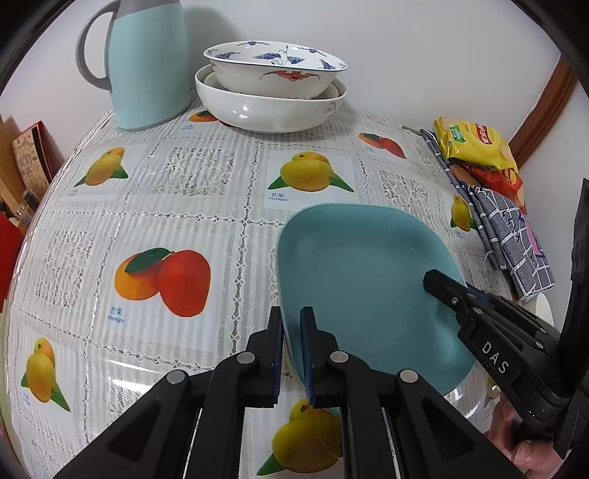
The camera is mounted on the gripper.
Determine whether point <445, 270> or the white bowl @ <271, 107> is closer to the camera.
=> Point <445, 270>.
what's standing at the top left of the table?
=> a light blue jug with a grey handle
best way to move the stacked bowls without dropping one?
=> lift the top one off first
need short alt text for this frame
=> A robot gripper holds a blue-green plate above a table with a fruit-print tablecloth.
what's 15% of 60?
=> 9
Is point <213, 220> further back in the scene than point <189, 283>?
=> Yep.
